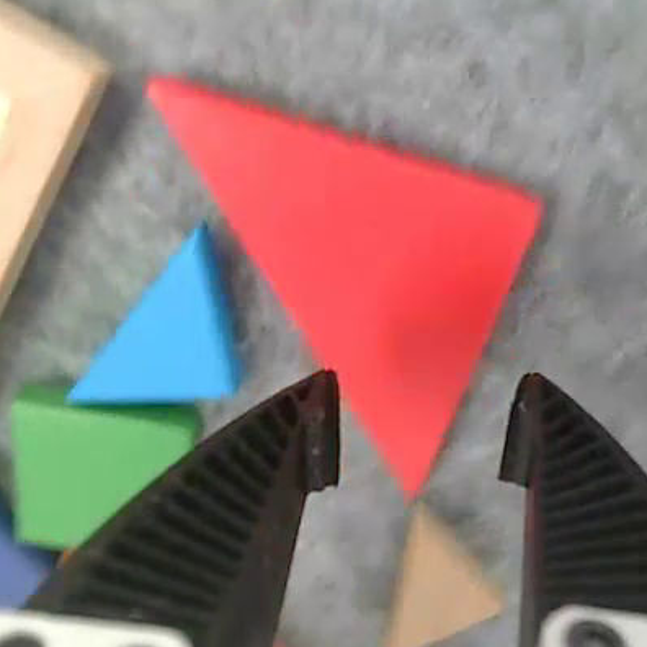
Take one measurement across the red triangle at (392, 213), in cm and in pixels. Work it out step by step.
Physical span ≈ 4.0 cm
Edge pixels: (274, 293), (459, 169)
Apparent span = √((459 - 274)² + (293 - 169)²) = 223 px
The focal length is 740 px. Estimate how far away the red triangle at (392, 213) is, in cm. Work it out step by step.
Distance = focal length · physical span / apparent span = 740 · 4.0 / 223 = 13.3 cm
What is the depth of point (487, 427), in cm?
15.8
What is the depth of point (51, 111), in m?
0.119
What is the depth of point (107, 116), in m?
0.130
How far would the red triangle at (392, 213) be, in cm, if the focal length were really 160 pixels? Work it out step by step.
Distance = focal length · physical span / apparent span = 160 · 4.0 / 223 = 2.9 cm
